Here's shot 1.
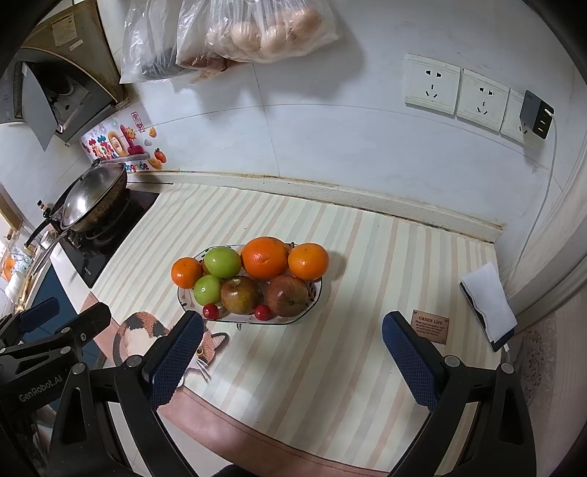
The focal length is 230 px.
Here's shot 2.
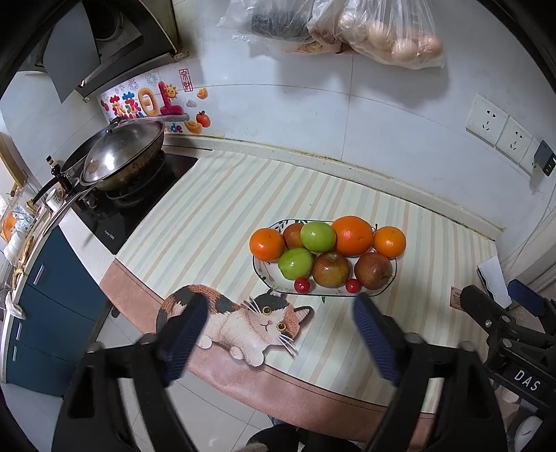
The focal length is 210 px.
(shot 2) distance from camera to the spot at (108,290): 15.4 inches
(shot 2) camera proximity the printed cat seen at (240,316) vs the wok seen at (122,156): the printed cat
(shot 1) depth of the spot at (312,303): 14.0 inches
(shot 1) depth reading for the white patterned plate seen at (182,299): 15.4 inches
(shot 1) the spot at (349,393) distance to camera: 11.1 inches
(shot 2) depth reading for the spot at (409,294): 14.1 inches
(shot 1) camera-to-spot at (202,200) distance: 24.0 inches
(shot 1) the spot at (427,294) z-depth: 13.9 inches
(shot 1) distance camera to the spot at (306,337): 13.7 inches
